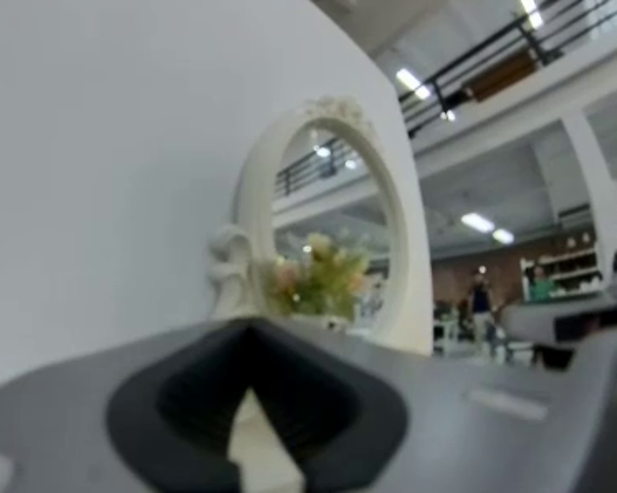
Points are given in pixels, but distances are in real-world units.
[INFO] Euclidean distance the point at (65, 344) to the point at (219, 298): 248mm
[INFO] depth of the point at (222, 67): 456mm
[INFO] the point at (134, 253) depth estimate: 325mm
